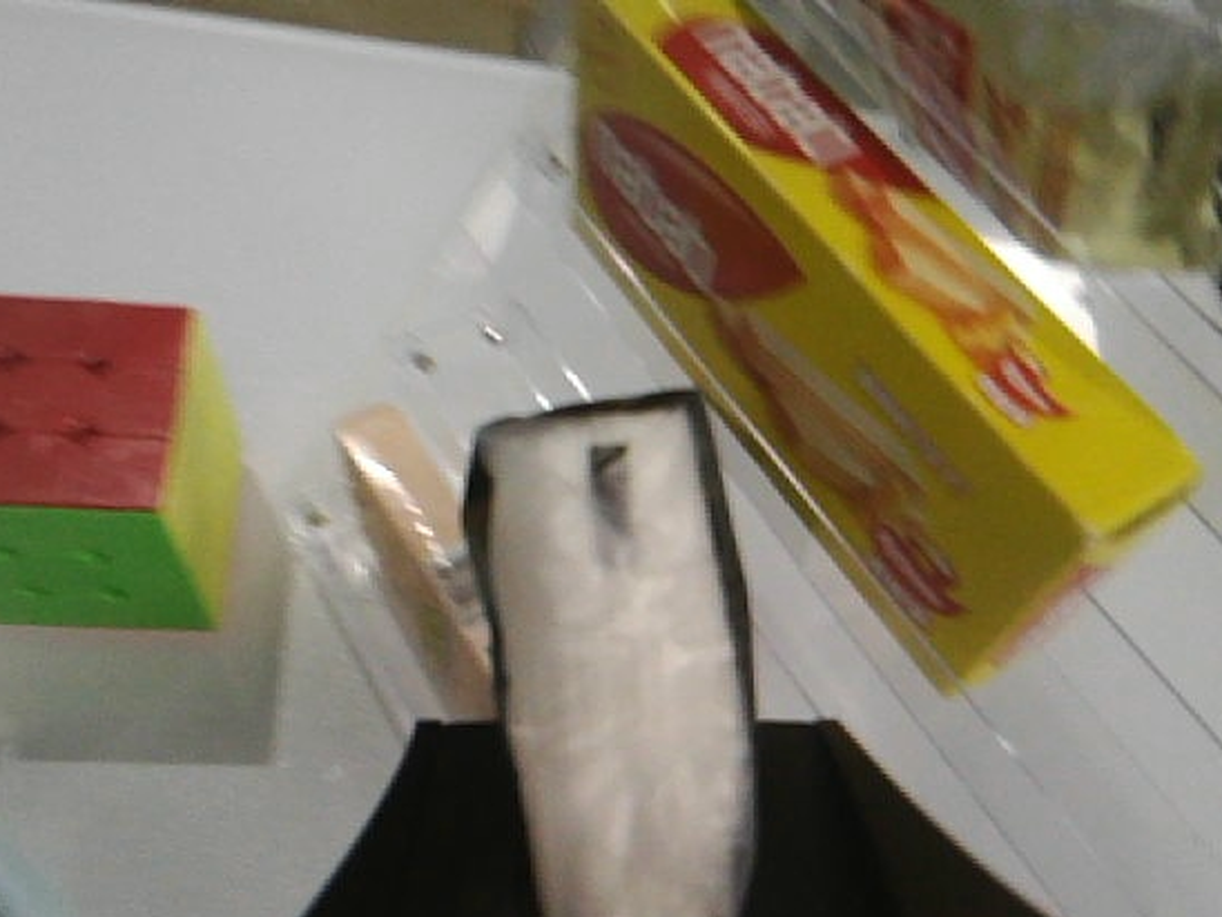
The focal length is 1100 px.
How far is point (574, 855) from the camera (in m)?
0.090
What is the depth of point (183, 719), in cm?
41.5
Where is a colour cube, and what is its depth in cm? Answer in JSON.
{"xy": [72, 467], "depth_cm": 36.0}
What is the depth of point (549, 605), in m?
0.094
